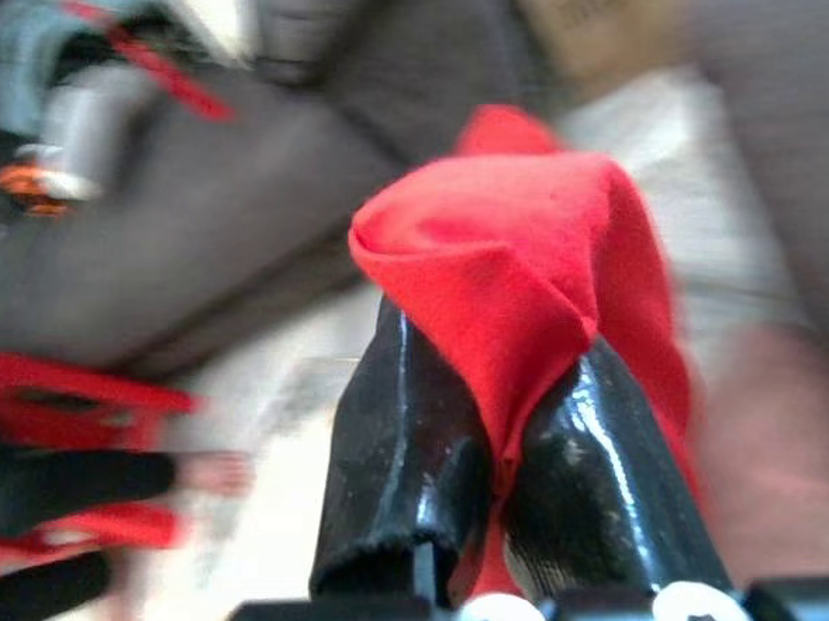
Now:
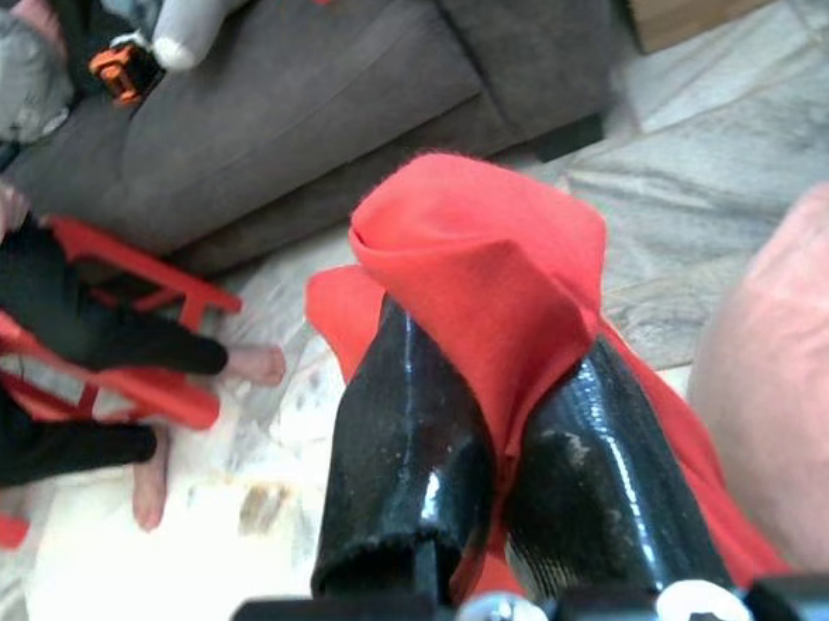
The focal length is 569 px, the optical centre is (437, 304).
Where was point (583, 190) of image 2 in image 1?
hidden
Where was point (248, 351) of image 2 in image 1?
[204, 459]
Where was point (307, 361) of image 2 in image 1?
[265, 465]
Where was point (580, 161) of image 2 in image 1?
hidden
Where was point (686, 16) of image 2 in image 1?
[611, 69]
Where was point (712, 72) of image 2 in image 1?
[645, 126]
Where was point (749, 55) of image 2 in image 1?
[680, 106]
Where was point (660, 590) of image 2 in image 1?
on the gripper
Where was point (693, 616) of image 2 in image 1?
on the gripper
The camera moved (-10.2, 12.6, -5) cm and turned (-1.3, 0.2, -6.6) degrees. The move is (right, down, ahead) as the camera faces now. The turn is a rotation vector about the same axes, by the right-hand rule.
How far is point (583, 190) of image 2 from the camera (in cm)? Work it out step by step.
Match in image 1: hidden, so can't triangulate
Depth by eye: about 97.3 cm
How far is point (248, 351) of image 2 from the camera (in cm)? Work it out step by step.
Match in image 1: (204, 459)
Lens distortion: small
Corrected for the turn = (204, 459) rotated by (1.3, -0.2, 6.6) degrees = (187, 418)
Shift in y = 418 - 351 = 67 px
Pixels from centre = 418 - 304 = 114 px
Depth = (focal length * move down - pixels from centre * move ahead) / shift = (569 * 12.6 - 114 * (-5)) / 67 = (7169.4 - (-570)) / 67 = 7739.4 / 67 = 115.5 cm
